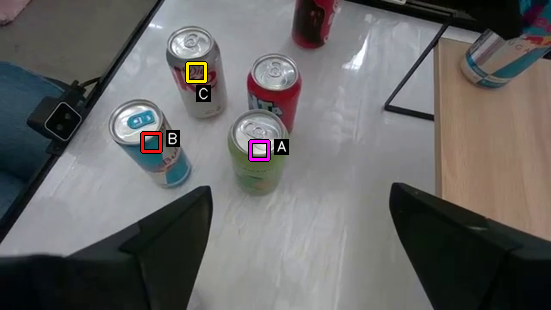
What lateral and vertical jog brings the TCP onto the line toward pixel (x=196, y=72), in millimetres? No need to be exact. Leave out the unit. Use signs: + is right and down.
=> [-107, -31]
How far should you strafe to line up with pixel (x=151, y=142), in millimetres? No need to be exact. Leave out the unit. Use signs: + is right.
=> -133
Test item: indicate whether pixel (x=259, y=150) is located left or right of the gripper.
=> left
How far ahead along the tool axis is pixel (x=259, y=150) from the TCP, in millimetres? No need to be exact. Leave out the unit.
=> 169
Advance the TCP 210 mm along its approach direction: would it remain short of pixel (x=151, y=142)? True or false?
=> False
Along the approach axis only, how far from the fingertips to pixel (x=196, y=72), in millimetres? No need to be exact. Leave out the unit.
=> 253
